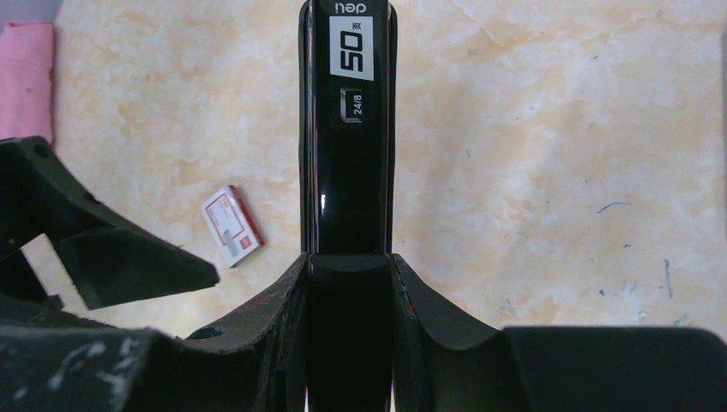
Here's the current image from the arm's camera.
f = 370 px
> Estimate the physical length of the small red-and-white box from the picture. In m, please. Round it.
0.07 metres.
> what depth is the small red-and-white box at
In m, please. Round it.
Close to 0.34 metres.
